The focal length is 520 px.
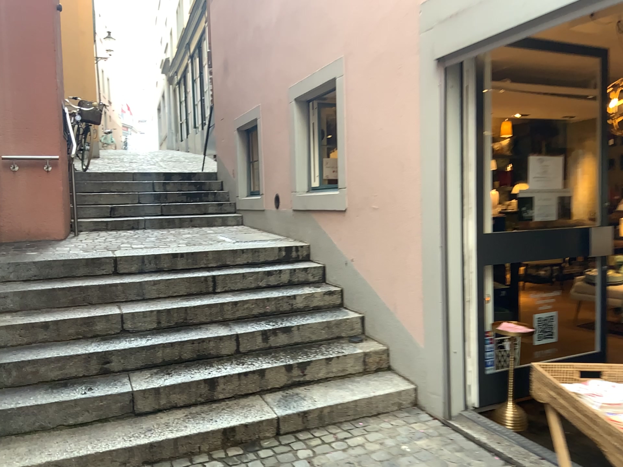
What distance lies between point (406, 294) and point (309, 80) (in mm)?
2254

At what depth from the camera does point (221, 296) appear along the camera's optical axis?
4.11 m

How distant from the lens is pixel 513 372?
3359 millimetres

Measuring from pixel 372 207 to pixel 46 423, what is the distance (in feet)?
8.21

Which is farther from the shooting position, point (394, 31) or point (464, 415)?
point (394, 31)

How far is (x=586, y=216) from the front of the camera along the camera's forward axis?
11.8 feet

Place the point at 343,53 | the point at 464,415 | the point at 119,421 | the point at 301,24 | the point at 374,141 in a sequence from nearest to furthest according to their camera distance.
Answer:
the point at 119,421 < the point at 464,415 < the point at 374,141 < the point at 343,53 < the point at 301,24

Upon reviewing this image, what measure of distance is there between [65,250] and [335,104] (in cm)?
257

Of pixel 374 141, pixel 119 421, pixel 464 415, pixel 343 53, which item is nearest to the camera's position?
pixel 119 421

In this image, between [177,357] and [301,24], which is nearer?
[177,357]

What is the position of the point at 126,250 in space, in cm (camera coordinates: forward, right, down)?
(443, -154, 14)

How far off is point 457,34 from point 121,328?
287cm

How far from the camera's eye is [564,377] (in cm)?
190

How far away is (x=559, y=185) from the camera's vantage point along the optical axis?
11.3 feet

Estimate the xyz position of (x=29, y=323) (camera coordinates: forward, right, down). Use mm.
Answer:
(3559, -1907, 618)

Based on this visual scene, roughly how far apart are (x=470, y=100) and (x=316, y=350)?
1.93 meters

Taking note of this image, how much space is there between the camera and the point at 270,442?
2898 millimetres

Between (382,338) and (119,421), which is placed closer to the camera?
(119,421)

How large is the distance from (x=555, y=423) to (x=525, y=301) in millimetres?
1659

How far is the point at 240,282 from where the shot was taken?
445 cm

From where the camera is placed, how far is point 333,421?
10.5 feet

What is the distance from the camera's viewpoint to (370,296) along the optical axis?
395cm

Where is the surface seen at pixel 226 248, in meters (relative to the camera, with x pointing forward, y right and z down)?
(4.75, -0.73, 0.13)
